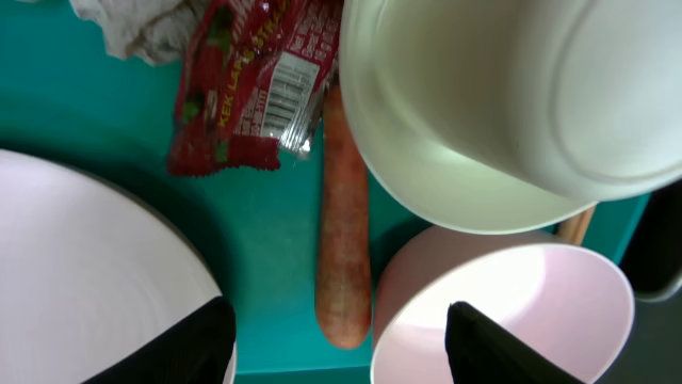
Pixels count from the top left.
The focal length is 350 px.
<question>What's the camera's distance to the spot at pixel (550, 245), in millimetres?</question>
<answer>Roughly 127mm.</answer>
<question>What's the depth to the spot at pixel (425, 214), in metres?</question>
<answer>Roughly 0.113m.</answer>
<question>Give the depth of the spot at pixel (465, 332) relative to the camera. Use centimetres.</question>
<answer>Roughly 8.3cm.</answer>
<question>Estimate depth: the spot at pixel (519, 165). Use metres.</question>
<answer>Roughly 0.072m.</answer>
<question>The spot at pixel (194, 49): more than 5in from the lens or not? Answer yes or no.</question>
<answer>No.</answer>
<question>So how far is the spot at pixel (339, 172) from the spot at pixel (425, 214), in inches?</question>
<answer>Roughly 1.6in.</answer>
